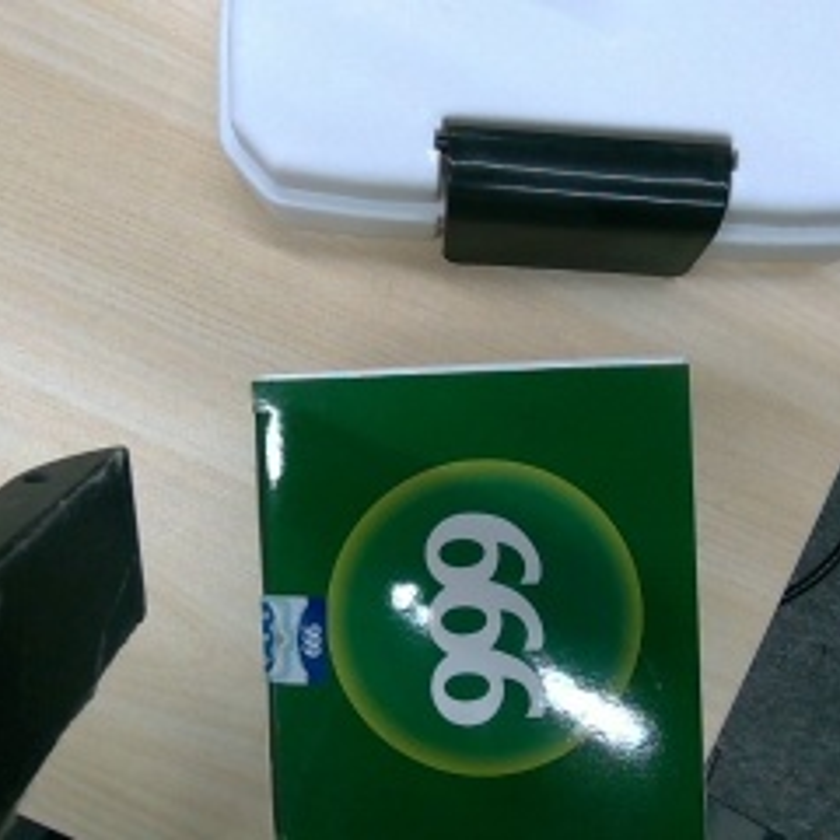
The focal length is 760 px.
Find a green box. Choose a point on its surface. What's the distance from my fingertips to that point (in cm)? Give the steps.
Where the fingertips would meet: at (496, 463), depth ≈ 11.2 cm
Green box: at (481, 628), depth ≈ 13.0 cm
Ahead = object depth - fingertip depth = 13.0 - 11.2 = 1.8 cm
Right of the fingertips ≈ -0.1 cm
Down from the fingertips ≈ 2.9 cm
Distance = √(ahead² + right² + down²) = √(1.8² + (-0.1)² + 2.9²) = 3.4 cm
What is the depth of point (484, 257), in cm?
20.1
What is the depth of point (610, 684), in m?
0.131
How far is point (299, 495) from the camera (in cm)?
12.9
